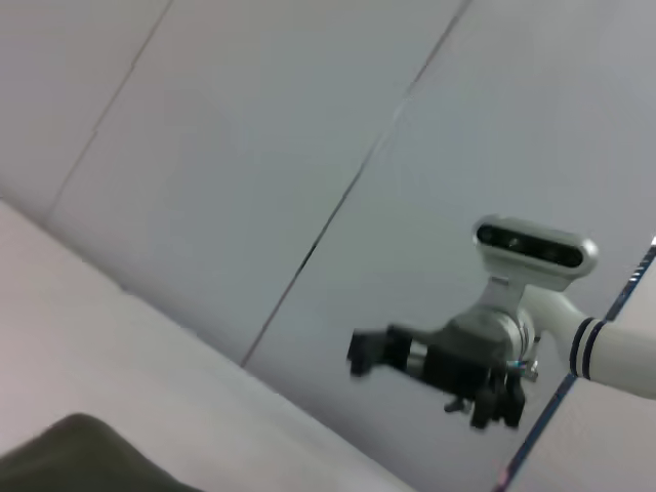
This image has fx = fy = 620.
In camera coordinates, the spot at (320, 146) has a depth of 0.87 meters.
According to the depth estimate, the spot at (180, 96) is 0.90 meters from the camera.
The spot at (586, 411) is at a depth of 0.91 meters.
